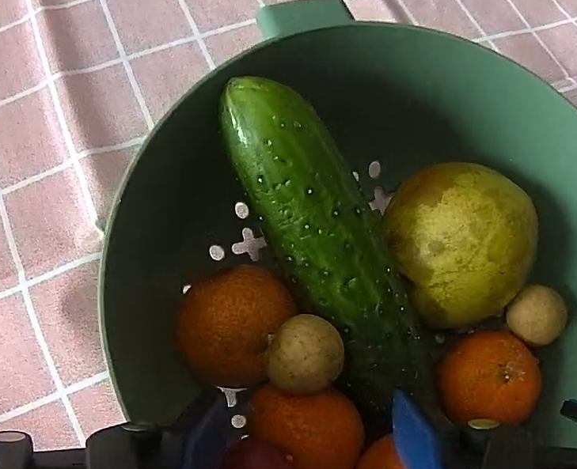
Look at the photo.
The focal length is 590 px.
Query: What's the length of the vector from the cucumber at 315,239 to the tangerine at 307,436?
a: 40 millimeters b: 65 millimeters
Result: b
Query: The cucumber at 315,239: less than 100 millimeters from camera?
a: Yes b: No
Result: b
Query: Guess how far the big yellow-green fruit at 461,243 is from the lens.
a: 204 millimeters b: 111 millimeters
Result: a
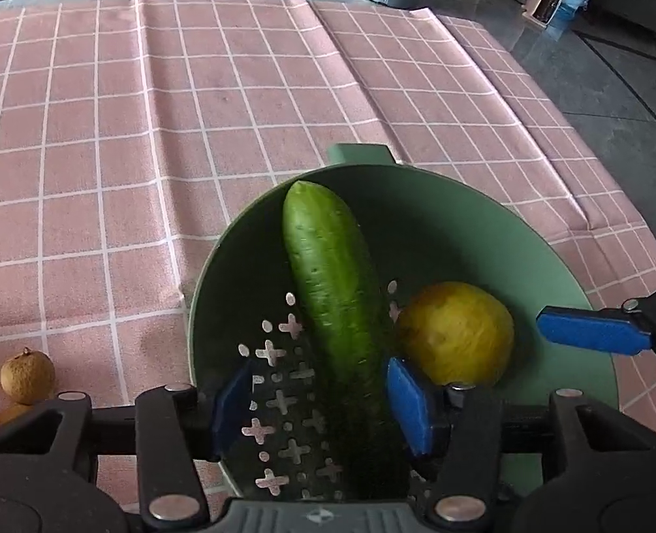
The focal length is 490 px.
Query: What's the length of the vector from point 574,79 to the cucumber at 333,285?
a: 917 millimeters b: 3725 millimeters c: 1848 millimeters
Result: c
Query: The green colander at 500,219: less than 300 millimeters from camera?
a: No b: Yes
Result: b
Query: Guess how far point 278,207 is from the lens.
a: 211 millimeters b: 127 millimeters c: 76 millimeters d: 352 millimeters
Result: a
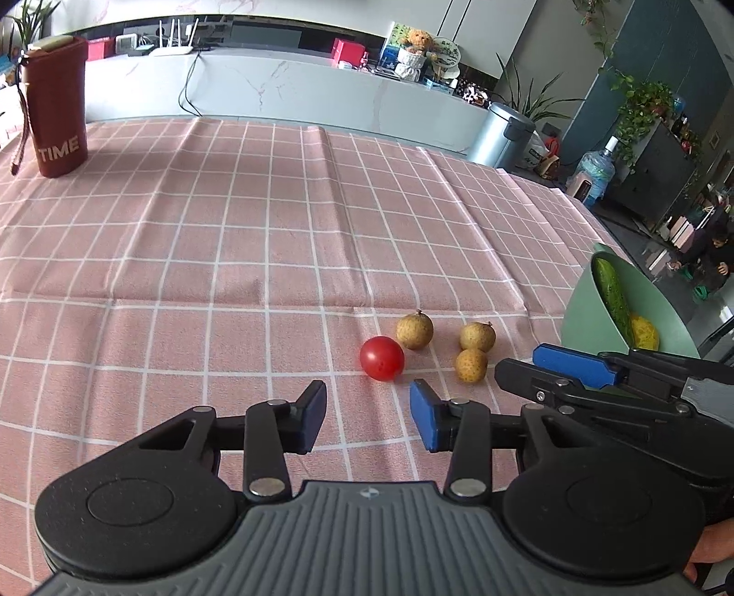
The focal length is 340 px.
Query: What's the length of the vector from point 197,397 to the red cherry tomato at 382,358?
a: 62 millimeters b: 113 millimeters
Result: b
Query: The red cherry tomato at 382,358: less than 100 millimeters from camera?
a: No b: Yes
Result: a
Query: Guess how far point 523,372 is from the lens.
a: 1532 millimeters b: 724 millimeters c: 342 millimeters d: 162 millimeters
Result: d
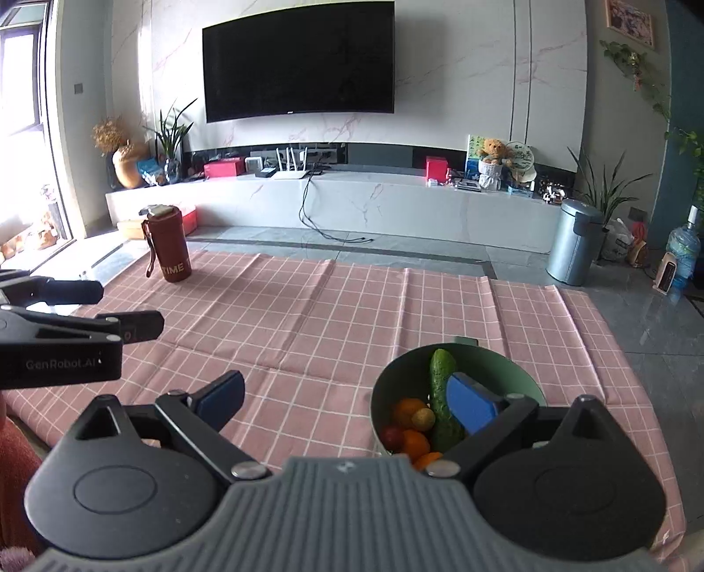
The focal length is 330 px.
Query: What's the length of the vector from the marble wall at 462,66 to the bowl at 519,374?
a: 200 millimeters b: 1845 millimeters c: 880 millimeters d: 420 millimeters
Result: b
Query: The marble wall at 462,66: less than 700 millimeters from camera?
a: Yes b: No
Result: b
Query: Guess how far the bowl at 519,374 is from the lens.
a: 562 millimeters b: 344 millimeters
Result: b
